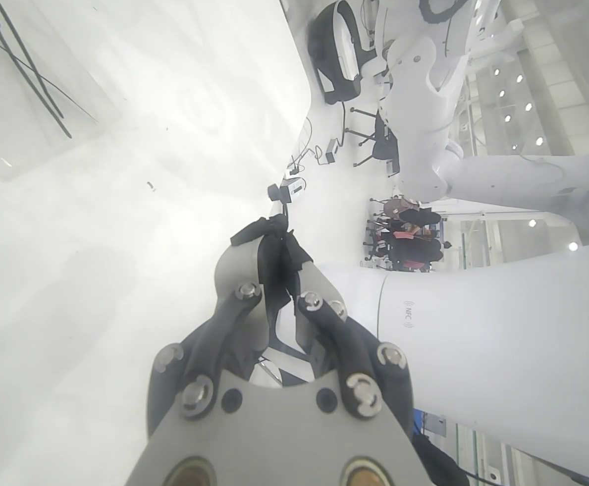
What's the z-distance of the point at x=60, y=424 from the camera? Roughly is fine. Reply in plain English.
The point at x=60, y=424 sits about 8 inches away.

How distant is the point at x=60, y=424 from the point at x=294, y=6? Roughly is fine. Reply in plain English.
My estimate is 100 inches.

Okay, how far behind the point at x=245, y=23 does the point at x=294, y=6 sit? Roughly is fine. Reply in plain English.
Looks like 53 inches.

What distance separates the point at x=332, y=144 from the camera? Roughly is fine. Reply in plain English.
Roughly 94 inches from the viewpoint.

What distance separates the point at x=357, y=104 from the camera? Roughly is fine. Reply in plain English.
I'd estimate 121 inches.

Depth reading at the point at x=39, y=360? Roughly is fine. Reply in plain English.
7 inches from the camera.

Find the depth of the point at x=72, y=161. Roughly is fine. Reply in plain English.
That's 8 inches.

